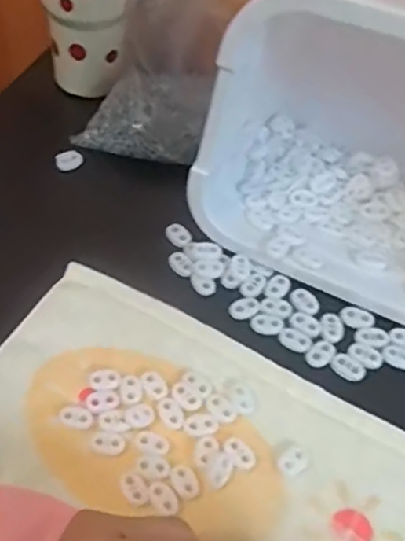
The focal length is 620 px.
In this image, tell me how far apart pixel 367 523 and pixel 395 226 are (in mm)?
237

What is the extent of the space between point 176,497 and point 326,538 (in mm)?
91

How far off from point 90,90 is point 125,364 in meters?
0.302

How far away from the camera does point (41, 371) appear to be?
0.413 metres

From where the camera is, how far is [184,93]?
540mm

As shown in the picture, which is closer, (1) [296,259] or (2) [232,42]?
(2) [232,42]

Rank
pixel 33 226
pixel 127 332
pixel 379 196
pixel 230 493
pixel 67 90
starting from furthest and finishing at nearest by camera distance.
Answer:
1. pixel 33 226
2. pixel 67 90
3. pixel 379 196
4. pixel 127 332
5. pixel 230 493

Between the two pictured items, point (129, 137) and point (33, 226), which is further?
point (33, 226)

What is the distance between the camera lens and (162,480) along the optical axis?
0.377 m

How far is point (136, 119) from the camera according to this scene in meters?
0.535

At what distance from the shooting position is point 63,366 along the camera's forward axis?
0.418 meters

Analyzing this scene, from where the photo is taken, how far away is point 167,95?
53.9 cm

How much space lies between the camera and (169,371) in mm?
433

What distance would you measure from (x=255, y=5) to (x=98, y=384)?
251 millimetres

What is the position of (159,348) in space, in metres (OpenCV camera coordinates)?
(-0.032, 0.056, 0.439)

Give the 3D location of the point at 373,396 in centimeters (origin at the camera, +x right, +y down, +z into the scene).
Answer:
(11.2, 8.7, 44.2)

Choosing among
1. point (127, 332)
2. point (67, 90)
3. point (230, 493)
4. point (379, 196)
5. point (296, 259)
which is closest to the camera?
point (230, 493)

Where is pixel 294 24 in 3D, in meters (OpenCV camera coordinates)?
(0.063, -0.178, 0.495)

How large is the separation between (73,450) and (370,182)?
32.4cm

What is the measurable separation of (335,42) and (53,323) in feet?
0.967

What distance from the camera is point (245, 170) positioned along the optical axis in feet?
1.718

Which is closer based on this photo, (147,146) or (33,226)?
(147,146)

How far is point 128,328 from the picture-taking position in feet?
1.452
